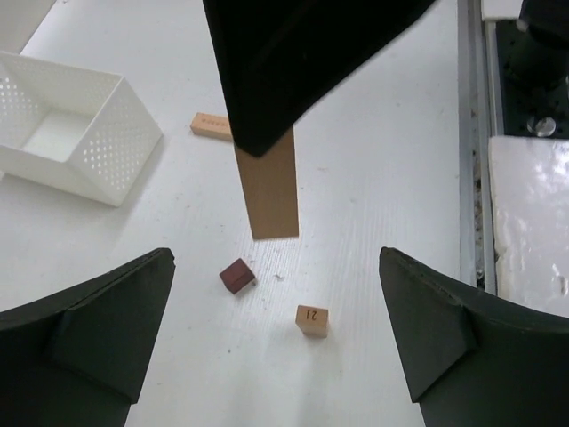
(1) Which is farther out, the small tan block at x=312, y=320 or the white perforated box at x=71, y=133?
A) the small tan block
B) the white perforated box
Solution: B
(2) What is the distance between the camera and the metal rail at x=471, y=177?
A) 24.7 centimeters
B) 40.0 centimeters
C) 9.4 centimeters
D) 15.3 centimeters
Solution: B
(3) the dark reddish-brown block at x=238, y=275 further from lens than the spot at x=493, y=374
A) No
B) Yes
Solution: B
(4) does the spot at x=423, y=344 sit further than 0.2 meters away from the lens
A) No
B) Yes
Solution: A
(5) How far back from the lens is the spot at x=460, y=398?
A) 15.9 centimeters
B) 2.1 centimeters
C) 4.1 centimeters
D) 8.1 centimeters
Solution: D
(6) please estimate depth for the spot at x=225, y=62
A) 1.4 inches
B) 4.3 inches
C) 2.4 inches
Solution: B
